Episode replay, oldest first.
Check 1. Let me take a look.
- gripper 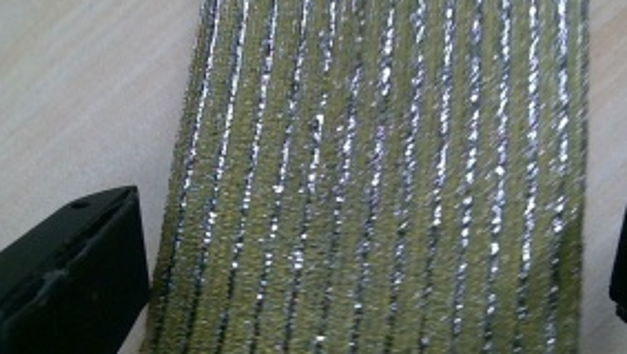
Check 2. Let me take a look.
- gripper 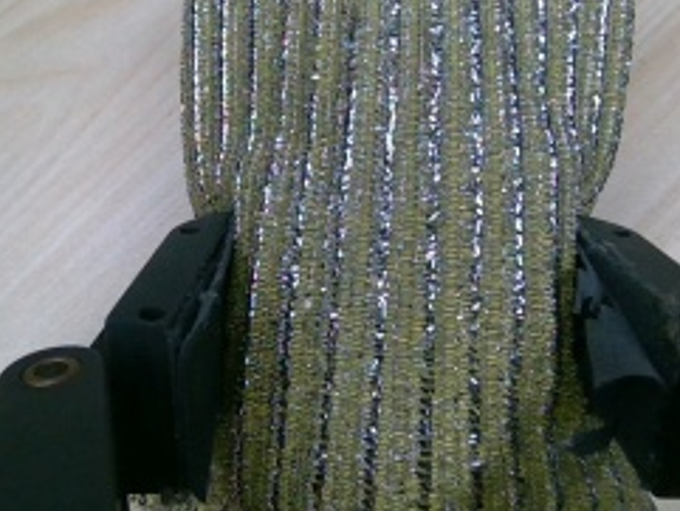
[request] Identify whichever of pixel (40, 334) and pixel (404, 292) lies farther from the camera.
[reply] pixel (40, 334)
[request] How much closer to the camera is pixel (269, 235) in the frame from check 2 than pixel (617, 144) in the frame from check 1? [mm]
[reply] 23
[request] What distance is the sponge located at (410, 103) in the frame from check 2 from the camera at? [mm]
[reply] 89
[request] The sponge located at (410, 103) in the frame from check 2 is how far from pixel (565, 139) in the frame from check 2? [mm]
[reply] 24
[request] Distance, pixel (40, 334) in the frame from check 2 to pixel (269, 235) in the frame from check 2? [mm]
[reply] 91
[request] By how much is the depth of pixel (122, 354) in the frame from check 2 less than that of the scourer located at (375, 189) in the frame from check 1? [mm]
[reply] 28
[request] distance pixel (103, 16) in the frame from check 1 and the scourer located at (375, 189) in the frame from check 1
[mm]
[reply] 85
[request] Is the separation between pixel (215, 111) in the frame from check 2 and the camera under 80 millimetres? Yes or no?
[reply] No.
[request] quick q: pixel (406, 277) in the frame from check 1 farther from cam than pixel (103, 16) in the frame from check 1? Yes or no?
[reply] No.
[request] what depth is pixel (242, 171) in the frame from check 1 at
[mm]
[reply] 100
